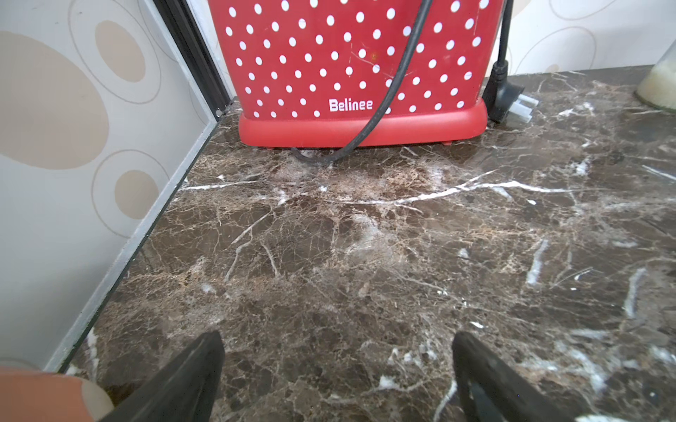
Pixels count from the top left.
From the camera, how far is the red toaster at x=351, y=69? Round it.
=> 21 centimetres
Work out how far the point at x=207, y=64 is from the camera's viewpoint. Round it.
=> 37 centimetres
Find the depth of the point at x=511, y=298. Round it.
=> 16 centimetres
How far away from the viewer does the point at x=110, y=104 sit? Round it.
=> 26 centimetres
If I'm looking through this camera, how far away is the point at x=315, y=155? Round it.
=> 28 centimetres
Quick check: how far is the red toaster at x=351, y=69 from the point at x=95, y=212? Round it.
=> 29 centimetres
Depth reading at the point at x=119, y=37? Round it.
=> 28 centimetres
